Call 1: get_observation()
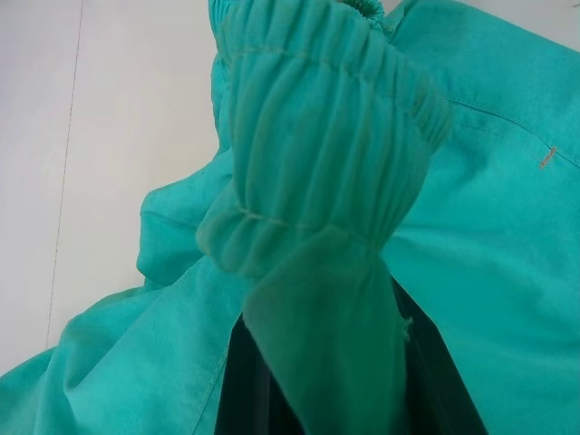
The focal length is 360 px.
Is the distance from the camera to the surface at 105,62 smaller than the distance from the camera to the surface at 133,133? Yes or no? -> No.
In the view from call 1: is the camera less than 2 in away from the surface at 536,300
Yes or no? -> No.
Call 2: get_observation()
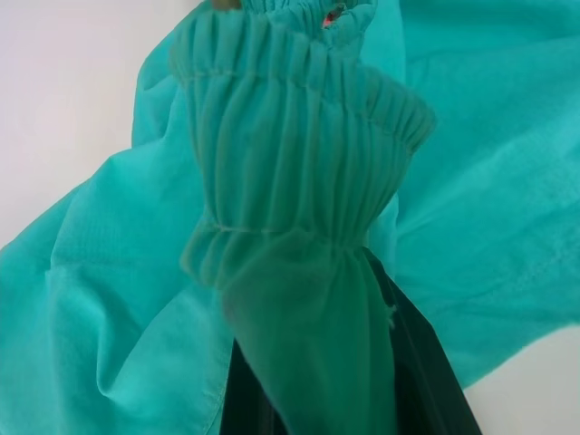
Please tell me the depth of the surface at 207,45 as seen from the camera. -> 2.4 in.
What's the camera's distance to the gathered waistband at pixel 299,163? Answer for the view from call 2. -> 2.5 in.
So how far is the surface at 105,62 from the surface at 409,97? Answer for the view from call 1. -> 12.6 in.
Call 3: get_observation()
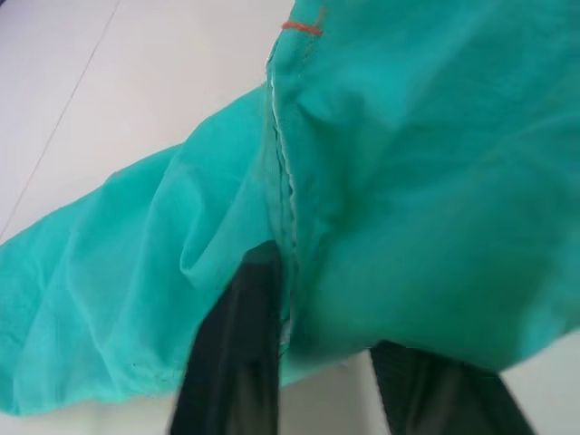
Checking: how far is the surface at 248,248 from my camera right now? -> 3.8 in.
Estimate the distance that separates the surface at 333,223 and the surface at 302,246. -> 0.4 in.
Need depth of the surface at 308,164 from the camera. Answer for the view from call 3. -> 3.7 in.
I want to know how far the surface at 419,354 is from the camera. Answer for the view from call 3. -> 2.5 in.
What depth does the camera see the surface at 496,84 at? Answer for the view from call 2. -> 4.9 in.
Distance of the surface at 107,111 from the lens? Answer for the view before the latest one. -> 7.8 in.
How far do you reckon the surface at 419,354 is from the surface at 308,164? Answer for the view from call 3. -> 2.1 in.
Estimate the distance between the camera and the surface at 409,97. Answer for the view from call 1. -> 2.7 in.
